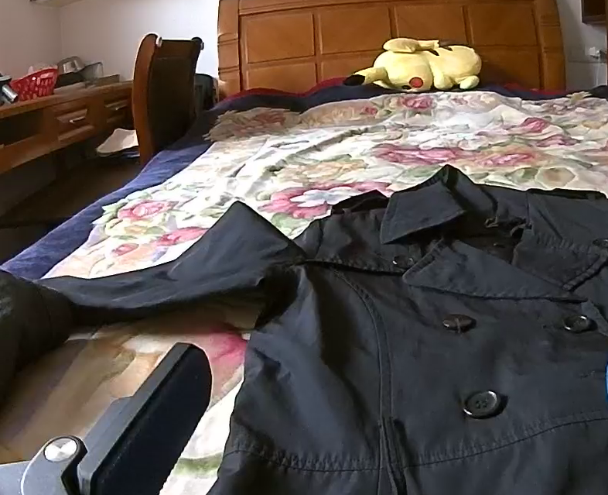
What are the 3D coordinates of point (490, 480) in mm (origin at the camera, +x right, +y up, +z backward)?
(83, -113, -197)

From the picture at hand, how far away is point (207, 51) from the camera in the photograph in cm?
185.9

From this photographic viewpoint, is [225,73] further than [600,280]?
Yes

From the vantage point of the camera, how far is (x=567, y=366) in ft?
0.828

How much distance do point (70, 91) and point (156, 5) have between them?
0.605 m

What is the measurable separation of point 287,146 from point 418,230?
2.392ft

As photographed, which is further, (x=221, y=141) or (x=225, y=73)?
(x=225, y=73)

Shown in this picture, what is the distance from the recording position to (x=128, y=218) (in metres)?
0.757

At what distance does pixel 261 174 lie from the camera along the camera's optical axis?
0.900m

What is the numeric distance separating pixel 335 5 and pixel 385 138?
87.9 centimetres

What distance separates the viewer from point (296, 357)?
324 millimetres

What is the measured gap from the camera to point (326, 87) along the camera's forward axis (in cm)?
157.6

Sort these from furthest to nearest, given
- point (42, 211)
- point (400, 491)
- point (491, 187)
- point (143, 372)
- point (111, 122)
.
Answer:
point (111, 122) → point (42, 211) → point (491, 187) → point (143, 372) → point (400, 491)

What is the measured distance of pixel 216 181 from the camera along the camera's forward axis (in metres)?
0.930

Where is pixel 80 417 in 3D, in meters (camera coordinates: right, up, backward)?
(-0.167, -0.121, -0.306)

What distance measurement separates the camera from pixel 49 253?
63.2 cm

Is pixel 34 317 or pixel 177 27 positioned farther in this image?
pixel 177 27

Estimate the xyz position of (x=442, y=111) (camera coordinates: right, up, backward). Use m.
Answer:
(0.423, 0.422, -1.405)

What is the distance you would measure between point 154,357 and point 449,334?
0.231 metres

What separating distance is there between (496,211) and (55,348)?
504 millimetres

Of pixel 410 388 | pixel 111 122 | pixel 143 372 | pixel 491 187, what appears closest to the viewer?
pixel 410 388

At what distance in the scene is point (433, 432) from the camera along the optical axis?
0.242 metres

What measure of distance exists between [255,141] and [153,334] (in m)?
0.955
